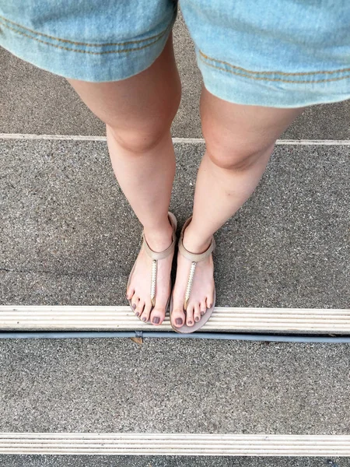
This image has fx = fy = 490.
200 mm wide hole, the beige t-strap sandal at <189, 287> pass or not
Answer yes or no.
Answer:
yes
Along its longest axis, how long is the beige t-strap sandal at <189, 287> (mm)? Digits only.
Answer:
230
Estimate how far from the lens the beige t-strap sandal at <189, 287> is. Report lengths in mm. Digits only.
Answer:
986
